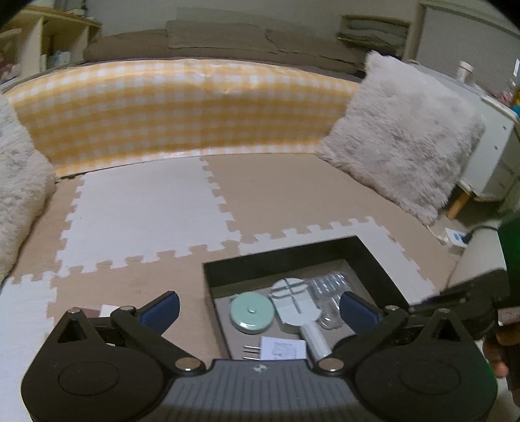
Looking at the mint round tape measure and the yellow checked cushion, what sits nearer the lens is the mint round tape measure.
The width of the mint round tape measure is 4.9 cm.
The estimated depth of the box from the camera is 26.5 cm.
